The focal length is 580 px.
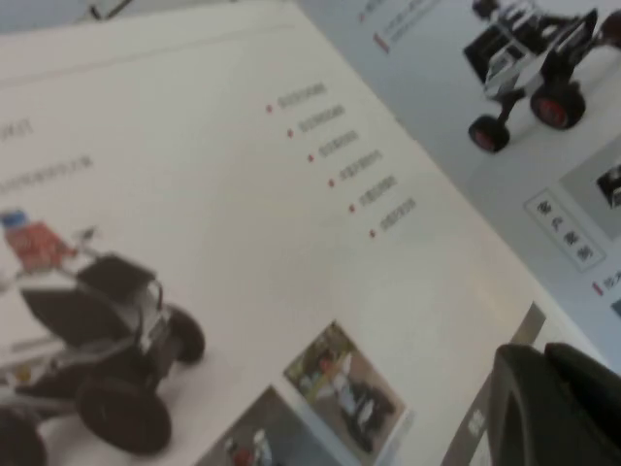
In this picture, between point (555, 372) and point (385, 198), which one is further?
point (385, 198)

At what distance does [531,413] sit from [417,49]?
0.21m

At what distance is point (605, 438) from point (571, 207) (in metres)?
0.19

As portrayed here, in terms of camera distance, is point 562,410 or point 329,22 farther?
point 329,22

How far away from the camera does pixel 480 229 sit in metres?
0.25

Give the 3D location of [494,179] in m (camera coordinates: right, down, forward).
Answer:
(0.081, -0.027, 0.255)

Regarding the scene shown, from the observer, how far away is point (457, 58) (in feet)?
0.84

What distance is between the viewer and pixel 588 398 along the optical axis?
0.302ft

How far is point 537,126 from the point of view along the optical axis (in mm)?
251

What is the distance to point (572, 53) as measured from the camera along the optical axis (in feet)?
0.81

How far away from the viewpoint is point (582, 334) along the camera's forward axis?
0.815 feet

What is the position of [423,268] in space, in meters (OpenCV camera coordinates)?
(0.047, 0.011, 0.237)

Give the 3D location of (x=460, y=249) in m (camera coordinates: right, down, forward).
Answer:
(0.064, 0.004, 0.243)

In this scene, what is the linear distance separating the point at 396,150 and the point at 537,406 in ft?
0.58

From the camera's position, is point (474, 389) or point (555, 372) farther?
point (474, 389)

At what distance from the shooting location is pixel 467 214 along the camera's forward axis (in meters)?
0.25

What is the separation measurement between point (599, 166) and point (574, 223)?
0.084 ft

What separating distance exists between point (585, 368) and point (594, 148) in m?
0.18

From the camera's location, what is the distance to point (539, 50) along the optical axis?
0.822 ft

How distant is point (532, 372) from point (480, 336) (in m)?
0.14

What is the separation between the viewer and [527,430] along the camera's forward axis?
0.269ft
